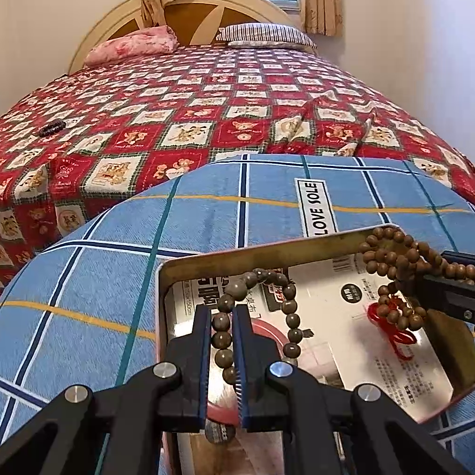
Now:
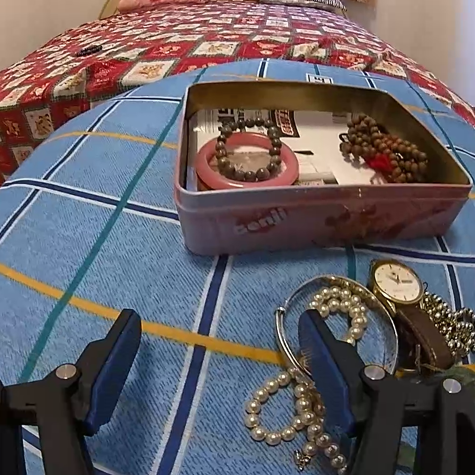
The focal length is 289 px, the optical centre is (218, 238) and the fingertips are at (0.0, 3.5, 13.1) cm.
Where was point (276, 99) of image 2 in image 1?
[267, 258]
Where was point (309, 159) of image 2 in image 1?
[308, 344]
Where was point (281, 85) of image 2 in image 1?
[272, 247]
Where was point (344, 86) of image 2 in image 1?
[347, 230]
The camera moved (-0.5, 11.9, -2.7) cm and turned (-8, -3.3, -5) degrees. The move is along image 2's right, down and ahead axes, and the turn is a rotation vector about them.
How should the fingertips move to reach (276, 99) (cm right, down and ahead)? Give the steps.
Same point in image 1: (267, 258)
Lens distortion: too large to triangulate
Estimated depth ≈ 24.2 cm
Right of the camera ≈ 5.4 cm
Down from the camera ≈ -12.8 cm
Offset = (right, down, depth) - fingertips = (5.4, -12.8, 24.2) - (0.0, 3.5, 13.1) = (5.4, -16.3, 11.1) cm
If I closed now, would that point be between the fingertips? no
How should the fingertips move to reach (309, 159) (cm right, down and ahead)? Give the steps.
Same point in image 1: (308, 344)
Lens distortion: too large to triangulate
Estimated depth ≈ 22.2 cm
Right of the camera ≈ 7.4 cm
Down from the camera ≈ -6.5 cm
Offset = (right, down, depth) - fingertips = (7.4, -6.5, 22.2) - (0.0, 3.5, 13.1) = (7.4, -10.0, 9.1) cm
If I closed now, would that point be between the fingertips? no
